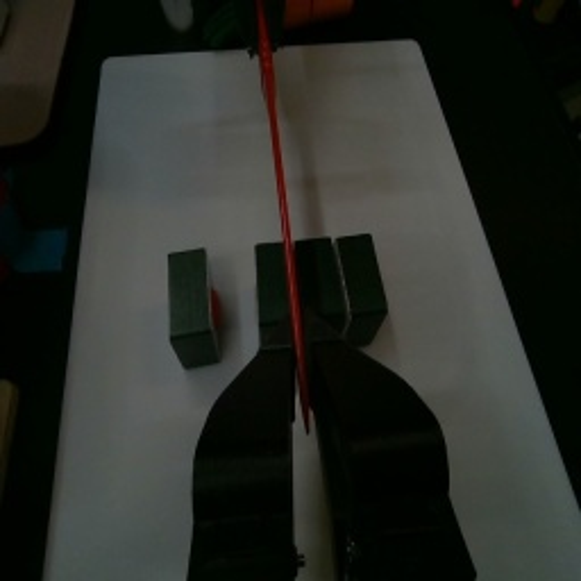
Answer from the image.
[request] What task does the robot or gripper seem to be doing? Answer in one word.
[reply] Grasping
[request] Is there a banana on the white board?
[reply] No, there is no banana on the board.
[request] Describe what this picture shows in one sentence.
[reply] A dim view from above shows black gripper fingers and a long thin red object over a white board with several dark green blocks on it.
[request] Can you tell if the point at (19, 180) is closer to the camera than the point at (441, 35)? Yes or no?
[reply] yes
